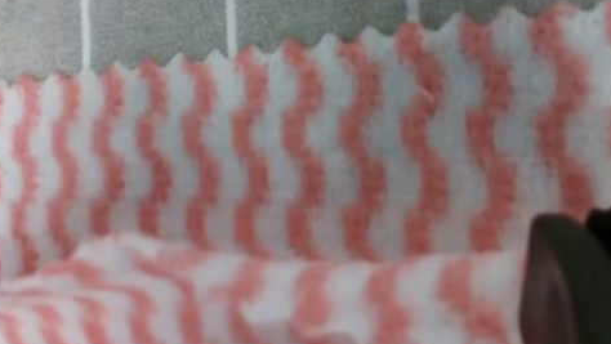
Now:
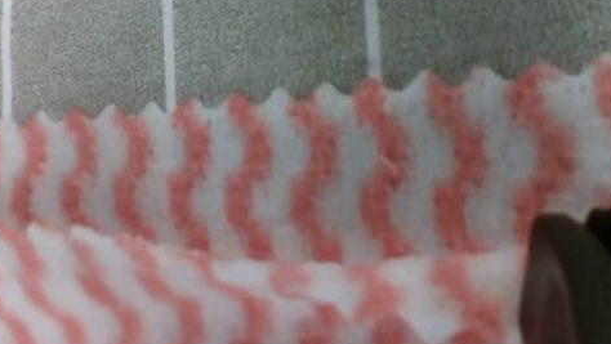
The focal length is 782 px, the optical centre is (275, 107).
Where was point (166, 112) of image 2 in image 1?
[228, 58]
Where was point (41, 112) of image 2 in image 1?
[117, 62]
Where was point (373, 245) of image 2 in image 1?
[412, 166]
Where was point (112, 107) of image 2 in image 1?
[180, 55]
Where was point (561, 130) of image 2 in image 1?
[576, 59]
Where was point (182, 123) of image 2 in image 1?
[242, 66]
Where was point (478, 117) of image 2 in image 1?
[504, 51]
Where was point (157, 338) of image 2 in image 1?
[224, 250]
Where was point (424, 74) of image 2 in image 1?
[457, 15]
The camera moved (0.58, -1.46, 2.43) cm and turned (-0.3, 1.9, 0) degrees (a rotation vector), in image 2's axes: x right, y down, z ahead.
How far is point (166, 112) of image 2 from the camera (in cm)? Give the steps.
Match in image 1: (228, 58)
Lens distortion: small
Without the rotation = (228, 58) rotated by (0.3, -1.9, 0) degrees = (202, 54)
Parallax in y = 54 - 112 = -58 px
Pixels from centre = 54 - 107 = -53 px
Depth = (focal length * move down - pixels from centre * move ahead) / parallax = (782 * (-1.46) - (-53) * 2.43) / (-58) = (-1141.72 - (-128.79)) / (-58) = -1012.93 / (-58) = 17.5 cm
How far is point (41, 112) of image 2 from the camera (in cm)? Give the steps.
Match in image 1: (117, 62)
Lens distortion: small
Without the rotation = (117, 62) rotated by (0.3, -1.9, 0) degrees = (90, 58)
Parallax in y = 58 - 112 = -54 px
Pixels from centre = 58 - 107 = -49 px
Depth = (focal length * move down - pixels from centre * move ahead) / parallax = (782 * (-1.46) - (-49) * 2.43) / (-54) = (-1141.72 - (-119.07)) / (-54) = -1022.65 / (-54) = 18.9 cm
